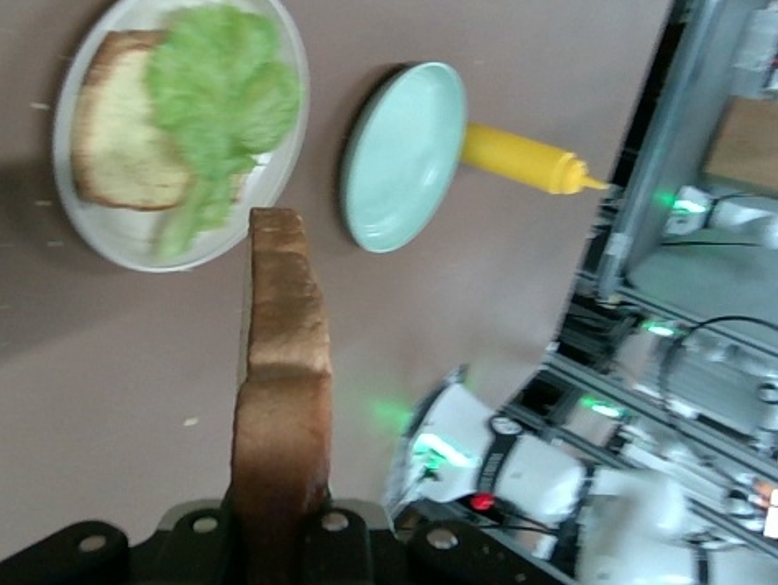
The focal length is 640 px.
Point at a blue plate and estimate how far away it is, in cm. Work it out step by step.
Location: (407, 138)
Opposite edges: (362, 245), (442, 65)
Size in the image = sqrt((442 - 362)^2 + (245 - 65)^2) = 197 px
Actual size: about 19.8 cm
Distance = focal length * actual size / size in the image = 640 * 19.8 / 197 = 64.3 cm
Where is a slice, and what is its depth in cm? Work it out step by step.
Location: (127, 163)
Opposite edges: (104, 39), (140, 210)
Size in the image = sqrt((140 - 104)^2 + (210 - 39)^2) = 175 px
Actual size: about 10.7 cm
Distance = focal length * actual size / size in the image = 640 * 10.7 / 175 = 39.1 cm
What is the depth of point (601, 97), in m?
1.21
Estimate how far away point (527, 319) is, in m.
1.38
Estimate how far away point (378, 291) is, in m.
0.76
